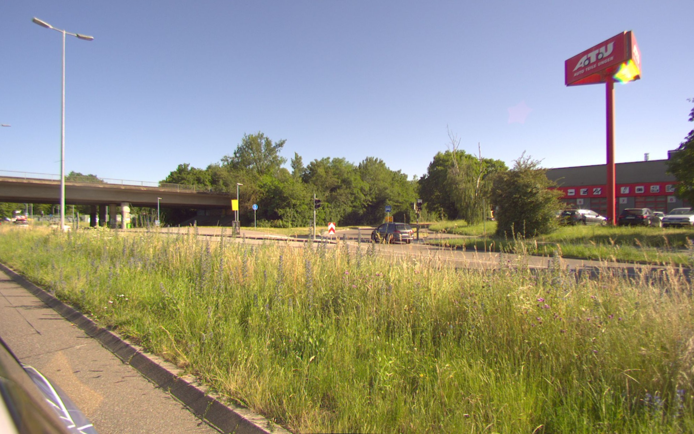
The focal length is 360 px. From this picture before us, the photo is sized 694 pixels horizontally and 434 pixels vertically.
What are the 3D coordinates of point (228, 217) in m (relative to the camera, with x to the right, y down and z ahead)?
(-24.68, 0.44, 78.84)

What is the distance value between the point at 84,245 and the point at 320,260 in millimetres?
10166

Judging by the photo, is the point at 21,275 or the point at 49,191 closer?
the point at 21,275

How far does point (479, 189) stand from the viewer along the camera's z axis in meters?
37.9

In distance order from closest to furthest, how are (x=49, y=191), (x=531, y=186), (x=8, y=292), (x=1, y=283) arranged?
(x=8, y=292) < (x=1, y=283) < (x=531, y=186) < (x=49, y=191)

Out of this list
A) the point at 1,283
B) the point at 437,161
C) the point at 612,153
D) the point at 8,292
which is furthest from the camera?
the point at 437,161

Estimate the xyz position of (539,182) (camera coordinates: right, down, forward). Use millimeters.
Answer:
(14566, -2398, 26544)

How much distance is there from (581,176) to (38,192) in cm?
7302

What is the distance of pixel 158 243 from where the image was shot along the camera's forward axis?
31.6 ft

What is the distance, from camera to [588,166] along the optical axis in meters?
46.7

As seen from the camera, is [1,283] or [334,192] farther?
[334,192]

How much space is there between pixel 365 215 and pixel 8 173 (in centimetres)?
5705

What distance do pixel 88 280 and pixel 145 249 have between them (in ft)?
6.92

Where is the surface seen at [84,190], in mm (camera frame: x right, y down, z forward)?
(-37748, -3558, 52817)

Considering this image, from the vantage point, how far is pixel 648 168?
4283cm

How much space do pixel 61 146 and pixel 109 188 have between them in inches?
1654

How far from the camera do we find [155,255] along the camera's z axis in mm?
8140

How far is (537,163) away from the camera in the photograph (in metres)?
27.9

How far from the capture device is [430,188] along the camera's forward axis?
66144 mm

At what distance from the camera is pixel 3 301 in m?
6.64

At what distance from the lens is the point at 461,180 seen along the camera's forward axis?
1456 inches

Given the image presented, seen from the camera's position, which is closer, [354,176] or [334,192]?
[334,192]

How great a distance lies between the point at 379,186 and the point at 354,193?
9588 millimetres
